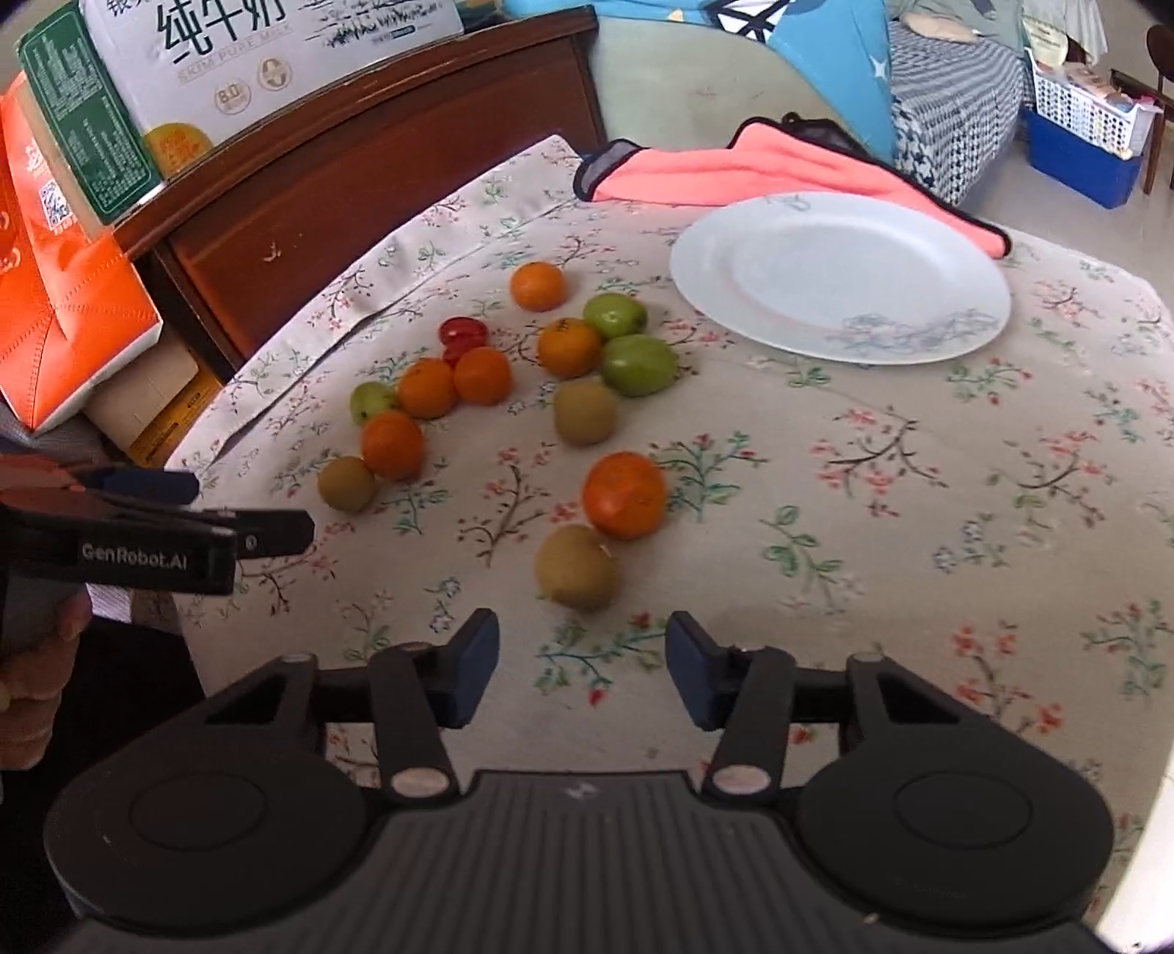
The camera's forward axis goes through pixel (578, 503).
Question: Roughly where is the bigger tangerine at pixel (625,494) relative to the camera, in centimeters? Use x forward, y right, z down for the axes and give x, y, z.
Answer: (19.0, 1.6, 0.0)

